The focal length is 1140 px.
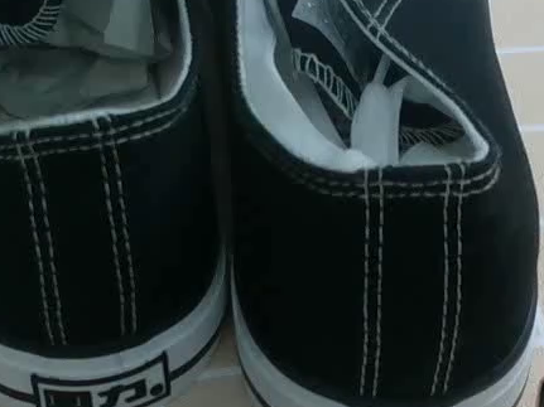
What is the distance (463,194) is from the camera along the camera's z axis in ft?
0.713

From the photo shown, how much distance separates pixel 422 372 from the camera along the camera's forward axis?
9.32 inches

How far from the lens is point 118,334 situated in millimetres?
251

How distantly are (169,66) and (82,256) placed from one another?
2.42 inches

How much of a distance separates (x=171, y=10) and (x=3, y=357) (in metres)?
0.093

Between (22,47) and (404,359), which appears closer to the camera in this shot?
(404,359)

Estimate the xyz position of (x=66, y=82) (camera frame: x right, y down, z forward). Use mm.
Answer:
(-51, -30, 282)

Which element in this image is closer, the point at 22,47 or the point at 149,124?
the point at 149,124

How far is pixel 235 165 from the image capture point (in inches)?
9.74

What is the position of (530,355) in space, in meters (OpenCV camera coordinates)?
(0.059, 0.035, 0.264)

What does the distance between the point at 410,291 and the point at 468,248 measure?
0.014m

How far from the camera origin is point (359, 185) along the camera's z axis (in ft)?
0.705

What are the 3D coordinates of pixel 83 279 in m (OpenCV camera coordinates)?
(-0.040, 0.016, 0.239)

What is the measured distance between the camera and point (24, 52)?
0.287 meters

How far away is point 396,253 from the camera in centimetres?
22.1

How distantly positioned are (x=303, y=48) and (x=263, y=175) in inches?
1.30

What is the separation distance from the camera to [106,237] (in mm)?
235

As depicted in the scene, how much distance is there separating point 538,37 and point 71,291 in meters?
0.207

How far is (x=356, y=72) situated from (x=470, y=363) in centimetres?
6.5

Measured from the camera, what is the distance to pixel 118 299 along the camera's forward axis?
0.245 m
